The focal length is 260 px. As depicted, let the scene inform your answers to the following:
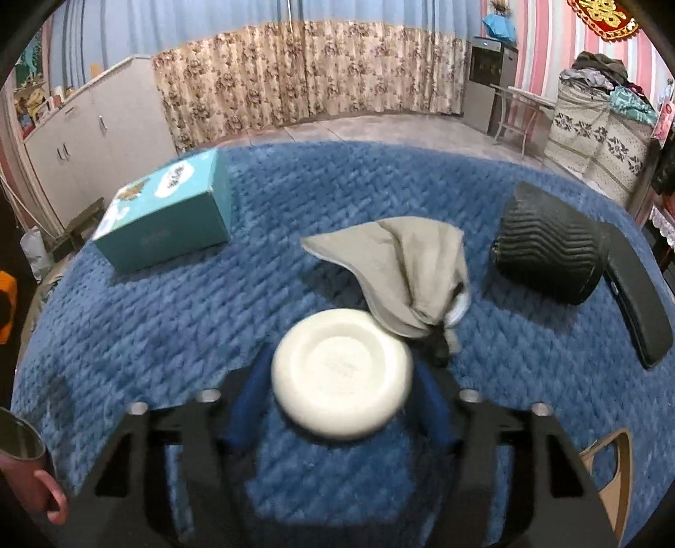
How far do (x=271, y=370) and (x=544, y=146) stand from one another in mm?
2595

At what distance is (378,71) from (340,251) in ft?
8.009

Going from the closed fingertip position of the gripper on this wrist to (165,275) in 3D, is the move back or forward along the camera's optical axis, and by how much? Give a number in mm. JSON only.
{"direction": "forward", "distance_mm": 27}

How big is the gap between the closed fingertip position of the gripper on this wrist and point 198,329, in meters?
0.080

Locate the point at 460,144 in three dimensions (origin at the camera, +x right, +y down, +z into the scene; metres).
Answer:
(0.924, -1.003, 1.634)

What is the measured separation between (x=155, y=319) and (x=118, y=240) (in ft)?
0.225

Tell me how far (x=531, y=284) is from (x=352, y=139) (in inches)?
69.57

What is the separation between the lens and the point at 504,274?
0.144 m

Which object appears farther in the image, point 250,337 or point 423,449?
point 250,337

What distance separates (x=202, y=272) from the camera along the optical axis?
0.511ft

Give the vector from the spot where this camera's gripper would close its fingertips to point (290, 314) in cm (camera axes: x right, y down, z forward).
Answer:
(-2.7, -1.6, 0.6)

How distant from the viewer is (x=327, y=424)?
0.087m

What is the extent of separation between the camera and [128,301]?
0.463 ft

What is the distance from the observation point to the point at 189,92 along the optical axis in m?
1.343

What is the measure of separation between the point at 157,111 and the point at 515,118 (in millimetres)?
2848

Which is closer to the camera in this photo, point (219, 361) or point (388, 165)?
point (219, 361)

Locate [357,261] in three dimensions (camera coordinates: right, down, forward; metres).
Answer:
(0.009, -0.007, 0.128)

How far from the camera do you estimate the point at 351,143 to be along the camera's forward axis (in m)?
0.255

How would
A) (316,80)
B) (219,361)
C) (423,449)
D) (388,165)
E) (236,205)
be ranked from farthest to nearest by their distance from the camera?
1. (316,80)
2. (388,165)
3. (236,205)
4. (219,361)
5. (423,449)

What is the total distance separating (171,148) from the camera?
50.90 inches

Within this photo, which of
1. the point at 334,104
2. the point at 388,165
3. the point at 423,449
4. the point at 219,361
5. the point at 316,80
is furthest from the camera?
the point at 334,104

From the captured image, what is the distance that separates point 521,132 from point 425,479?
2.562 metres

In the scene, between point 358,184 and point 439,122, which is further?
point 439,122

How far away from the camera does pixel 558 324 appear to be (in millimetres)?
118

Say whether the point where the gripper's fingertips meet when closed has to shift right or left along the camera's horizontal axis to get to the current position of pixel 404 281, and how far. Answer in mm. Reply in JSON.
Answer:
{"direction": "right", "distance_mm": 30}

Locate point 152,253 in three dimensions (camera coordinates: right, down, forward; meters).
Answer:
(-0.138, -0.017, 0.156)

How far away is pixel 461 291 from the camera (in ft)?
0.384
